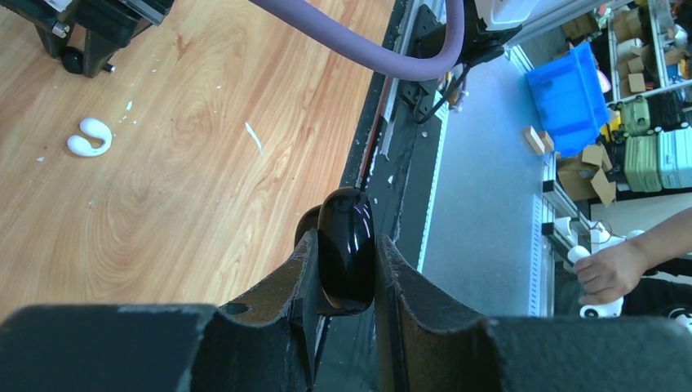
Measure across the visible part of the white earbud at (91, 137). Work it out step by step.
Real size ≈ 2.8 cm
Edges: (79, 155), (103, 123)
Apparent size = √((103 − 79)² + (155 − 123)²) = 40 px
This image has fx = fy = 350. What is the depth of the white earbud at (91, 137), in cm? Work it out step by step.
Distance from the camera = focal length × real size / apparent size = 350 × 2.8 / 40 = 24.5 cm
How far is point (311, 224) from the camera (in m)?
0.162
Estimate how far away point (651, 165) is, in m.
3.247
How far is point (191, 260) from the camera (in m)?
0.288
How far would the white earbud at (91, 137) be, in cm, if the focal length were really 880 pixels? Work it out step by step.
Distance from the camera = focal length × real size / apparent size = 880 × 2.8 / 40 = 61.6 cm
